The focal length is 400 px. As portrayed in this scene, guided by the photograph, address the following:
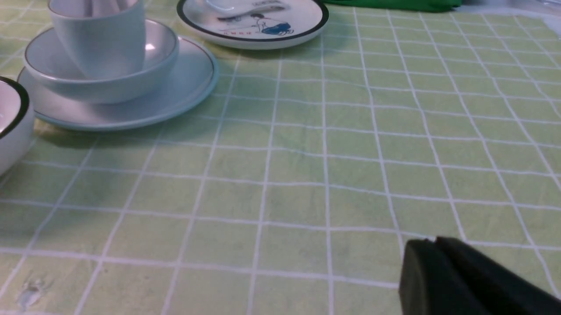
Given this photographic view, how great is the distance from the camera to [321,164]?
13.00 inches

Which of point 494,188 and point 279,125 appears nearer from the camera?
point 494,188

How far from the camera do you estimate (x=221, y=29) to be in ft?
1.62

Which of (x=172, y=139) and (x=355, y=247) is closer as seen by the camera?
(x=355, y=247)

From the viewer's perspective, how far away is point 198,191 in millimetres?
299

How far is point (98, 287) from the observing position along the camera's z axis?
0.777 feet

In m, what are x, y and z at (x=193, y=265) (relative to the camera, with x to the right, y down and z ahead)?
(-0.060, 0.064, 0.252)

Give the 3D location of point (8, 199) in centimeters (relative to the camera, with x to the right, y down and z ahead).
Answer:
(-19.8, 2.5, 28.1)

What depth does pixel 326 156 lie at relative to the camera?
33.7 cm

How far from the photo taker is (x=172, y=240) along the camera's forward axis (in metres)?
0.27

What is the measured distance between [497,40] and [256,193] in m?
0.43

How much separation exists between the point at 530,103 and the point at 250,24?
0.34m

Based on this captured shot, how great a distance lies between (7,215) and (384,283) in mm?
255

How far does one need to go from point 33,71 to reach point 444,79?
1.310ft

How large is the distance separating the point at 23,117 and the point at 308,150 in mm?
210

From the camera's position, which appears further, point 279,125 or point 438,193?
point 279,125

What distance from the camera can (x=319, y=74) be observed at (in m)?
0.44

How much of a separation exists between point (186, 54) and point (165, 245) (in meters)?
0.23

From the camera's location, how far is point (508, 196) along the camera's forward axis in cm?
31.7

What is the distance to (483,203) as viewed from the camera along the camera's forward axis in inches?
12.16

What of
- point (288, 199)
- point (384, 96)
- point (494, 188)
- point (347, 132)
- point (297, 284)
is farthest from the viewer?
point (384, 96)

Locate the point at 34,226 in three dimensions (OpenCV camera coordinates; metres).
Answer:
(-0.168, 0.041, 0.265)

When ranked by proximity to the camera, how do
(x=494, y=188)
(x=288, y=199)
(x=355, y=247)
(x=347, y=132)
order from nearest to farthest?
(x=355, y=247)
(x=288, y=199)
(x=494, y=188)
(x=347, y=132)
